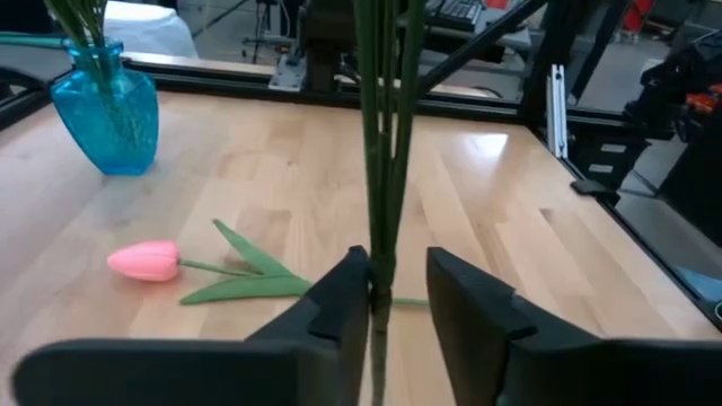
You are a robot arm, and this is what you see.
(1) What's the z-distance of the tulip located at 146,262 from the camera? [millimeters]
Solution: 264 mm.
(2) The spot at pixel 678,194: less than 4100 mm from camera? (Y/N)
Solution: Y.
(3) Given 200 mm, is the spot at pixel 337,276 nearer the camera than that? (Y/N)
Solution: Y.
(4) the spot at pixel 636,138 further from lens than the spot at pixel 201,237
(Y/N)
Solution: Y.
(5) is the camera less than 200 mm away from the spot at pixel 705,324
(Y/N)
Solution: N.
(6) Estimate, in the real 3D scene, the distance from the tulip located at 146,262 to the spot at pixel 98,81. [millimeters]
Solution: 187 mm.
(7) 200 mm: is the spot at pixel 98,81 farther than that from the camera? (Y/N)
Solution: Y.
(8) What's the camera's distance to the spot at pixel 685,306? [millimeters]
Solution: 326 mm.
